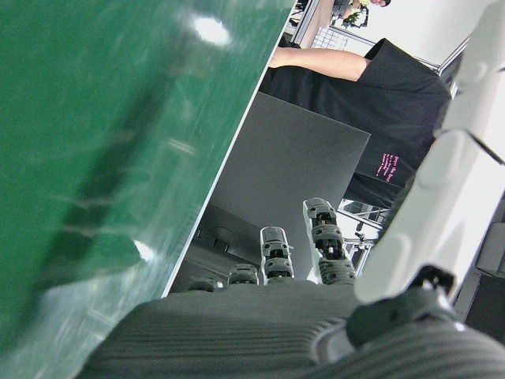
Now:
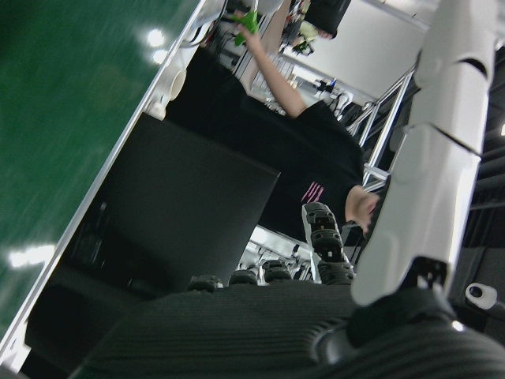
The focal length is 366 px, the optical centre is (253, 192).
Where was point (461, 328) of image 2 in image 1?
on the gripper
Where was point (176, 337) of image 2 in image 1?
on the gripper
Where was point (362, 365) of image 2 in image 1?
on the gripper
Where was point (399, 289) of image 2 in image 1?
on the gripper
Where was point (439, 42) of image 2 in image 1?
moved
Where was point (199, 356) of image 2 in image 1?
on the gripper
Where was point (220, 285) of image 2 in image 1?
on the gripper
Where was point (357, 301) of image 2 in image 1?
on the gripper
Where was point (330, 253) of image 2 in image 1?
on the gripper
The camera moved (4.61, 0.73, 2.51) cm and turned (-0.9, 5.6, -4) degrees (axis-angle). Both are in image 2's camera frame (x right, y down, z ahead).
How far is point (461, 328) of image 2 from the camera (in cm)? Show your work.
In image 1: it moves with the camera, so can't triangulate
Depth ≈ 6.3 cm
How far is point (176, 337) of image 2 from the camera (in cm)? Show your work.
In image 1: it moves with the camera, so can't triangulate
Depth ≈ 7.7 cm
